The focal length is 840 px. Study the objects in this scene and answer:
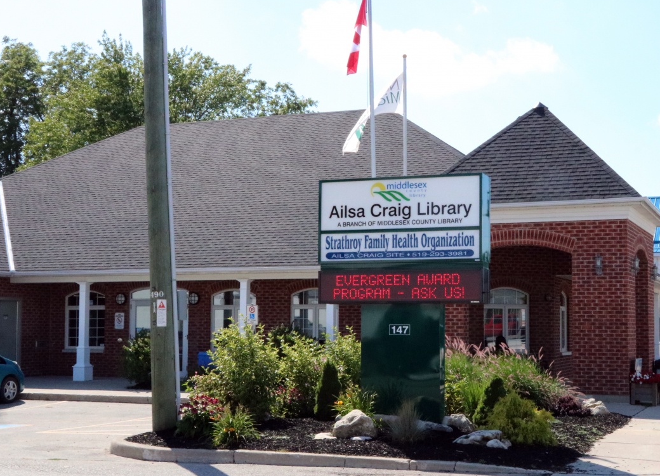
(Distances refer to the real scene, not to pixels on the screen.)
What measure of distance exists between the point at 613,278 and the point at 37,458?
12.1 meters

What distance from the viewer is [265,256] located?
22520 mm

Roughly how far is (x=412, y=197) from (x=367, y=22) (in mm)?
8287

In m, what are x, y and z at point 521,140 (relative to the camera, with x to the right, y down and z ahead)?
(4.54, -2.30, 19.89)

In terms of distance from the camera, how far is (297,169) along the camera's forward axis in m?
25.9

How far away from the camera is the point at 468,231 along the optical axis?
12278 mm

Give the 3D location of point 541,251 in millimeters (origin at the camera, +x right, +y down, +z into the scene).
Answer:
(5768, 354, 22930)

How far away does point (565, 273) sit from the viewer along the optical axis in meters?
22.9

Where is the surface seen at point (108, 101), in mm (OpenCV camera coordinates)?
(-11723, -7250, 44621)

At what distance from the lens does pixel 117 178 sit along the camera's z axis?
2780 centimetres

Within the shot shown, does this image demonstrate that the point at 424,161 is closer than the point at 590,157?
No

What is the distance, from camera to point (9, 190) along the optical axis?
2884 cm

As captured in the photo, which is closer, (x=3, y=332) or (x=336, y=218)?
(x=336, y=218)

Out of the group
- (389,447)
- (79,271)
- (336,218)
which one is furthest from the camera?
(79,271)

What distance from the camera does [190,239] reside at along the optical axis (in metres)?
24.1

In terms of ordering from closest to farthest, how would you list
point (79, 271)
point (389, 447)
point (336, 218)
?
point (389, 447) → point (336, 218) → point (79, 271)

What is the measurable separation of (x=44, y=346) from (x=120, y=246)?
442cm

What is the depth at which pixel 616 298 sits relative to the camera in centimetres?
1773

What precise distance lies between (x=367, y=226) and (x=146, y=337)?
34.7 feet

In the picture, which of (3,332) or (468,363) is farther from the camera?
(3,332)

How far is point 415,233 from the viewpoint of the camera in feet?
41.2

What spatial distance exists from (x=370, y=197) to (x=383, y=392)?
2.98 m

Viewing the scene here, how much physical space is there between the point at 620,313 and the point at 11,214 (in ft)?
63.6
